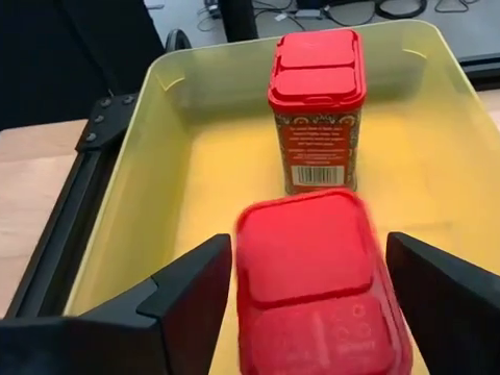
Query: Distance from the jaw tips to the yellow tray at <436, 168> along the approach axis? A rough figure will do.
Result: About 12cm.
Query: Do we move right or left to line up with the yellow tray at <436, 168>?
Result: That's right.
